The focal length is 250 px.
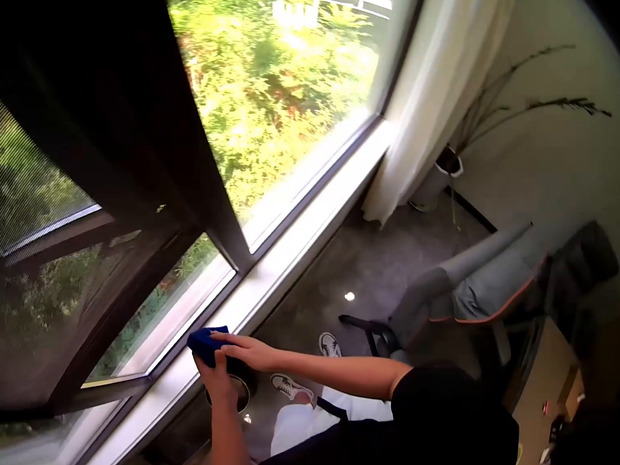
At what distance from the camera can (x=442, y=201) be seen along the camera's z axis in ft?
5.61

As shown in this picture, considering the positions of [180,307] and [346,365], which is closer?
[346,365]

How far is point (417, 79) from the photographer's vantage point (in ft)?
2.79

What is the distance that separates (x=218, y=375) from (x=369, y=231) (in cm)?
146.4

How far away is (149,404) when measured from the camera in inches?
25.79

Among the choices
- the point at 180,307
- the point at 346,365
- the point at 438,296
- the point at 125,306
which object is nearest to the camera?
the point at 125,306

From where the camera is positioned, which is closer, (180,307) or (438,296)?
(438,296)

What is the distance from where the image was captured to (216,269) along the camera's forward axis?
88.8 centimetres

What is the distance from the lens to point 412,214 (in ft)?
5.71

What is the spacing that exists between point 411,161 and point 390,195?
1.065 feet

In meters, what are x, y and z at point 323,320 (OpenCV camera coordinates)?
(0.087, 0.528, 1.443)

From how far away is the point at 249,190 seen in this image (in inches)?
222.47

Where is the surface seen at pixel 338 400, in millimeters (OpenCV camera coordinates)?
(99, 496, 621)

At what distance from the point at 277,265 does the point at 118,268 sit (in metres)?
0.61

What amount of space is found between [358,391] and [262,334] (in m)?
1.07

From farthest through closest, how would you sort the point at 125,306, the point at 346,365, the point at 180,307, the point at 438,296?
1. the point at 180,307
2. the point at 438,296
3. the point at 346,365
4. the point at 125,306

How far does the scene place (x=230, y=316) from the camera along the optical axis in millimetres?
811

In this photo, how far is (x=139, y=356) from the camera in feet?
2.31

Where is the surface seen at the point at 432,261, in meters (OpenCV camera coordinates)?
(0.843, 0.190, 1.561)

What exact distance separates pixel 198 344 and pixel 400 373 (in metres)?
0.40

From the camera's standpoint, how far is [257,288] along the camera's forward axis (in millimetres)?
866

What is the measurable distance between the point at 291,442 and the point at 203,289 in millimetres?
618
